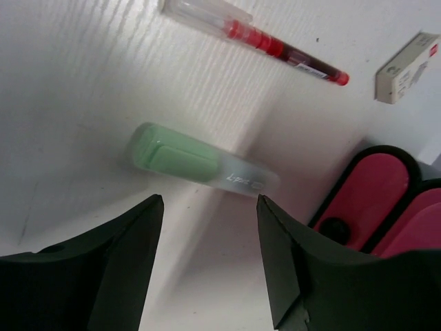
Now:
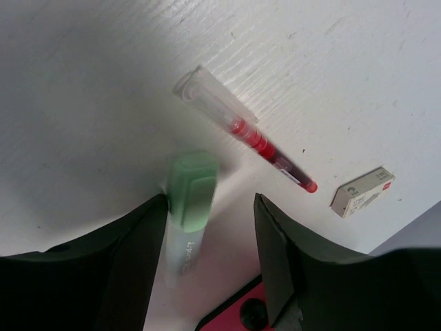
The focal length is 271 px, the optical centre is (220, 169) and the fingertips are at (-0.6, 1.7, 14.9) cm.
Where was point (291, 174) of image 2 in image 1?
[312, 67]
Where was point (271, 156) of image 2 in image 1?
[281, 52]
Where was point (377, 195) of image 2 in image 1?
[426, 65]
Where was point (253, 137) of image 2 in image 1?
[253, 36]
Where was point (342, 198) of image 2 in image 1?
[384, 82]
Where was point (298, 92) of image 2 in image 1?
out of view
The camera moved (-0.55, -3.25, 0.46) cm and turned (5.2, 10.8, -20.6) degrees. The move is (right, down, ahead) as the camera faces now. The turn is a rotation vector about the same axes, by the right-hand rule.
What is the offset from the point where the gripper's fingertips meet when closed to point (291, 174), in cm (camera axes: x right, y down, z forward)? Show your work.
Same point in image 1: (312, 67)
Lens distortion: small
With the camera's turn undone = (312, 67) rotated by (-5.2, -10.8, 20.6) degrees = (280, 125)
Disparity in y = 125 - 174 = -49 px
Pixels from centre = 125 - 169 = -44 px
Depth = (focal length * move down - pixels from centre * move ahead) / disparity = (271 * (-3.25) - (-44) * 0.46) / (-49) = (-880.75 - (-20.24)) / (-49) = -860.51 / (-49) = 17.6 cm
Right of the camera = (x - centre x) * depth / focal length = (291 - 220) * 17.6 / 271 = 4.6 cm
Down from the camera = (y - centre y) * depth / focal length = (174 - 169) * 17.6 / 271 = 0.3 cm
Offset = (right, down, depth) - fingertips = (4.6, 0.3, 17.6) - (-0.6, 1.7, 14.9) = (5.2, -1.4, 2.7) cm
Is that point where the fingertips would close? no
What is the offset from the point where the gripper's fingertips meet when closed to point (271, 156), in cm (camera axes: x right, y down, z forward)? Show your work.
Same point in image 1: (281, 52)
Lens distortion: small
With the camera's turn undone = (281, 52) rotated by (-5.2, -10.8, 20.6) degrees = (259, 101)
Disparity in y = 101 - 156 = -55 px
Pixels from centre = 101 - 169 = -68 px
Depth = (focal length * move down - pixels from centre * move ahead) / disparity = (271 * (-3.25) - (-68) * 0.46) / (-55) = (-880.75 - (-31.28)) / (-55) = -849.47 / (-55) = 15.4 cm
Right of the camera = (x - centre x) * depth / focal length = (271 - 220) * 15.4 / 271 = 2.9 cm
Down from the camera = (y - centre y) * depth / focal length = (156 - 169) * 15.4 / 271 = -0.7 cm
Offset = (right, down, depth) - fingertips = (2.9, -0.7, 15.4) - (-0.6, 1.7, 14.9) = (3.5, -2.4, 0.5) cm
Is that point where the fingertips would close? no
